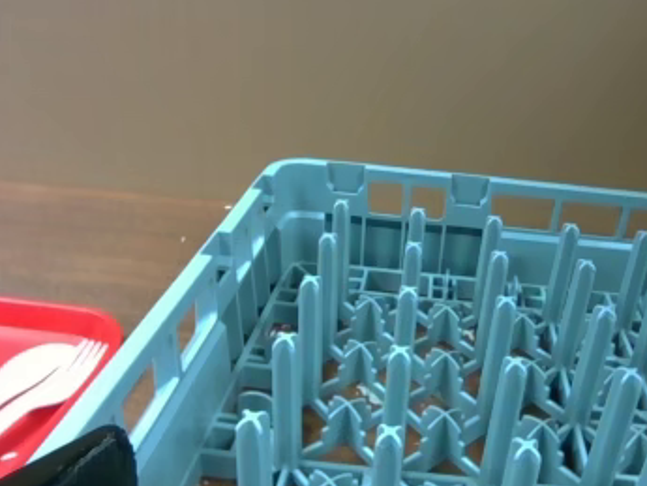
In this photo, does the rack located at x=582, y=370 lie less than 30 inches from the point the shot was taken from? Answer: yes
Depth estimate for the surface at x=392, y=115, please. Answer: 22.8 inches
How far is the surface at x=207, y=361 located from the rack located at x=582, y=370? Answer: 8.4 inches
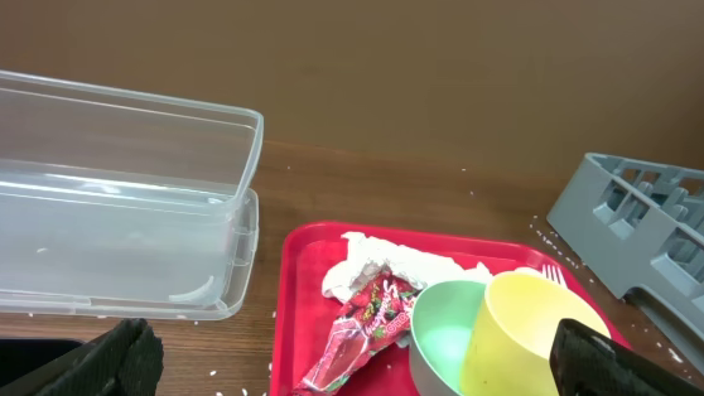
In this photo, does the wrapper located at x=361, y=333 lie less than 8 inches from the point the shot was taken from? Answer: no
Depth estimate for the surface at x=85, y=237, please. Answer: 10.5 inches
How far is the wrapper located at x=361, y=333 located from the surface at x=445, y=232? Answer: 8.4 inches
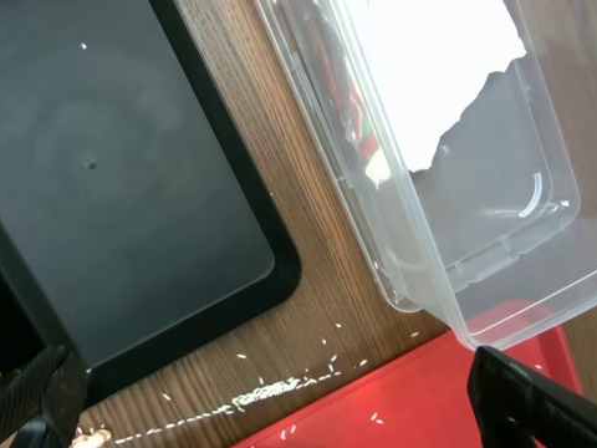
In this photo, does the black tray located at x=90, y=162 lie less than 30 inches from the point the shot was taken from? Answer: yes
Depth estimate for the surface at x=295, y=243, please. Answer: 11.8 inches
How far is the surface at x=23, y=91 located from the surface at x=387, y=424? Answer: 14.1 inches
